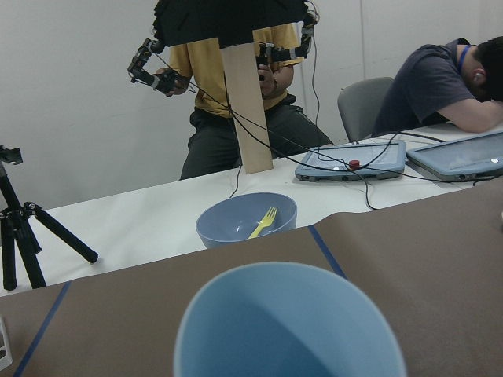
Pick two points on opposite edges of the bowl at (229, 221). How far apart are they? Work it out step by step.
Actual span ≈ 19.4 cm
Opposite edges: (196, 228), (295, 205)
Apparent span = √((295 - 196)² + (228 - 205)²) = 102 px
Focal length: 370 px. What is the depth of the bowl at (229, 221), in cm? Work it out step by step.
Distance from the camera = focal length × actual span / apparent span = 370 × 19.4 / 102 = 70.4 cm
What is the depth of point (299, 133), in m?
1.415
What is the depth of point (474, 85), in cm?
122.6
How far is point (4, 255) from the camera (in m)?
0.737
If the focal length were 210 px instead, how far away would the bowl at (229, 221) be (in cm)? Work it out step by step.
Distance from the camera = focal length × actual span / apparent span = 210 × 19.4 / 102 = 39.9 cm
